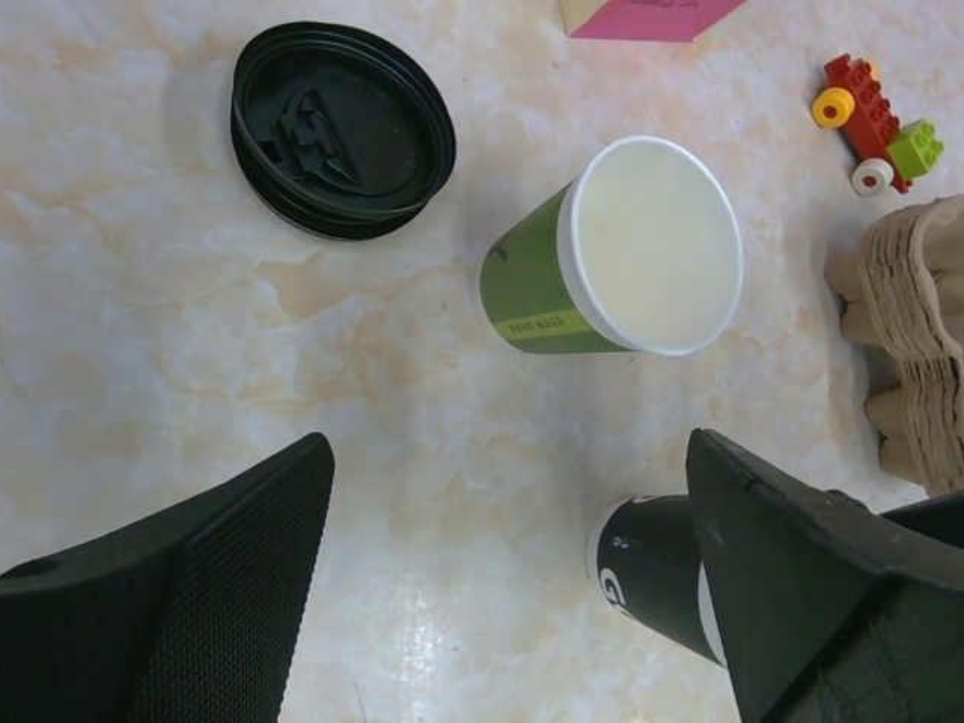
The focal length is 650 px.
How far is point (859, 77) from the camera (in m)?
0.487
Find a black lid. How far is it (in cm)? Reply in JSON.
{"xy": [341, 116], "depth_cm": 28.1}
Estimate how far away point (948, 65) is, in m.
0.621
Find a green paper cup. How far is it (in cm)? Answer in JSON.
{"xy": [612, 274], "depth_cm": 25.3}
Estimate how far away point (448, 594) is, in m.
0.314
